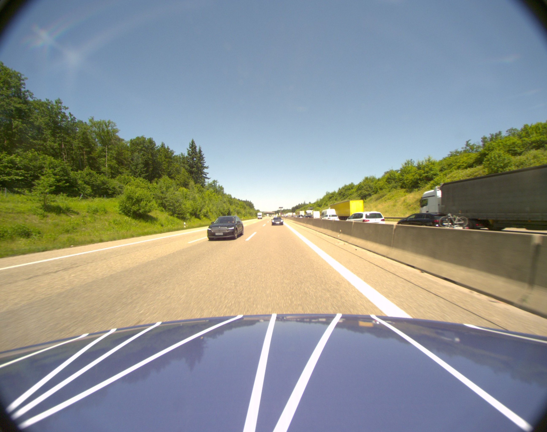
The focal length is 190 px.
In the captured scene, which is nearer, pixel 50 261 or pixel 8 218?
pixel 50 261

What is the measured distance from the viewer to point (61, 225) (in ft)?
50.7

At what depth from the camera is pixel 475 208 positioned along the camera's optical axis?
1406cm

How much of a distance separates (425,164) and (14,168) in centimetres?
6860

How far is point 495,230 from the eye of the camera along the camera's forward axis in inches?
591

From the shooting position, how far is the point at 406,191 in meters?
49.3

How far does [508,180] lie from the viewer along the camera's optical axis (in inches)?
472

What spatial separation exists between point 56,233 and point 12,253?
6813mm

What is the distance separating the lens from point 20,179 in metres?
20.6

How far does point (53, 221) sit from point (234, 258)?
60.2 feet

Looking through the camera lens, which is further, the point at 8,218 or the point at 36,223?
the point at 36,223

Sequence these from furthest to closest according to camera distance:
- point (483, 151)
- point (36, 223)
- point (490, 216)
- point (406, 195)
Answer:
point (406, 195)
point (483, 151)
point (36, 223)
point (490, 216)

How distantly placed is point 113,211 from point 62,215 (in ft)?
20.5

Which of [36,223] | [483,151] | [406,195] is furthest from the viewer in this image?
[406,195]

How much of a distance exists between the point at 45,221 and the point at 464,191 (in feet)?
107

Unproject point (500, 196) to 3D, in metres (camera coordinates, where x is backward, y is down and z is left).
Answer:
(-12.40, -1.41, -14.59)

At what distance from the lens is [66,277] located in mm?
5828

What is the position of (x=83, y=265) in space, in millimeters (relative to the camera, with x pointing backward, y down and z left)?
(-7394, 1799, 7357)

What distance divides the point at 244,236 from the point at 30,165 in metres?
27.2

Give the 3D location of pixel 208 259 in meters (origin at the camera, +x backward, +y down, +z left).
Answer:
(-7.66, 1.65, 2.62)

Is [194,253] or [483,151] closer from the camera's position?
[194,253]

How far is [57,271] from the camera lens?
649cm

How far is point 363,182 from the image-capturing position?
75.4m
